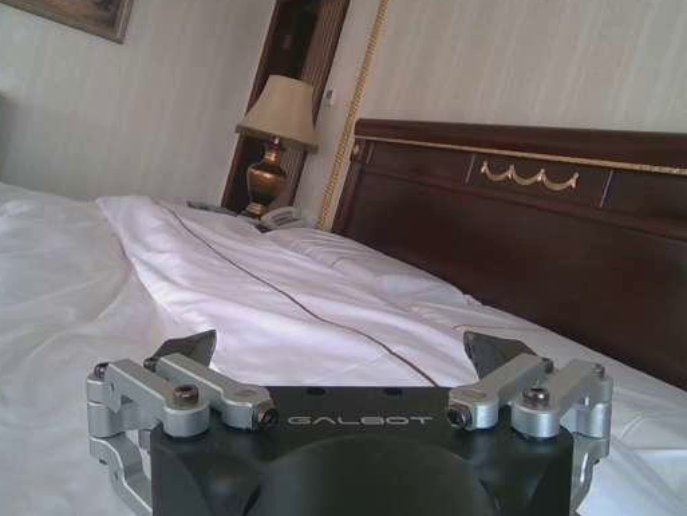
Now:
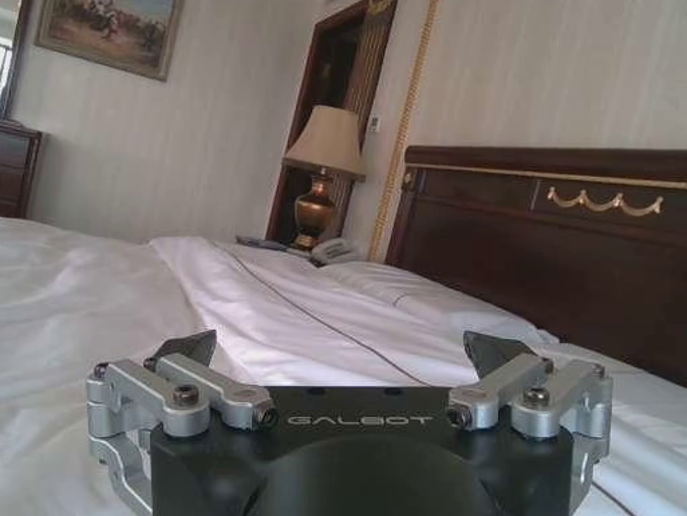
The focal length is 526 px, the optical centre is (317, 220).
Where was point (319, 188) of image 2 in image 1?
[271, 157]
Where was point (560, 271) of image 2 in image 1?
[487, 240]
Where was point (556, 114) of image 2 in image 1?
[494, 92]
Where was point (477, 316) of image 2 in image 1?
[409, 281]
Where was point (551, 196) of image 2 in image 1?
[483, 170]
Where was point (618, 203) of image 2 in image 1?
[540, 177]
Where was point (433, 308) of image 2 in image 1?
[365, 271]
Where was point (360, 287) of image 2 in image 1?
[301, 251]
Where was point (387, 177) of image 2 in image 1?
[338, 148]
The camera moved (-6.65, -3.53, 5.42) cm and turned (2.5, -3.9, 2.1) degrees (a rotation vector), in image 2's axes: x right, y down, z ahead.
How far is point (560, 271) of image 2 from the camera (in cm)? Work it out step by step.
In image 1: (487, 240)
Lens distortion: small
With the camera's turn undone = (487, 240) rotated by (-2.5, 3.9, -2.1) degrees = (529, 257)
Disparity in x = 529 - 560 = -31 px
Pixels from centre = 529 - 317 = 212 px
Depth = (focal length * move right - pixels from centre * move ahead) / disparity = (526 * (-6.65) - 212 * 5.42) / (-31) = (-3497.9 - 1149.04) / (-31) = -4646.94 / (-31) = 149.9 cm
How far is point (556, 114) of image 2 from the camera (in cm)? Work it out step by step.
In image 1: (494, 92)
Lens distortion: small
With the camera's turn undone = (494, 92) rotated by (-2.5, 3.9, -2.1) degrees = (528, 106)
Disparity in x = 528 - 556 = -28 px
Pixels from centre = 528 - 317 = 211 px
Depth = (focal length * move right - pixels from centre * move ahead) / disparity = (526 * (-6.65) - 211 * 5.42) / (-28) = (-3497.9 - 1143.62) / (-28) = -4641.52 / (-28) = 165.8 cm
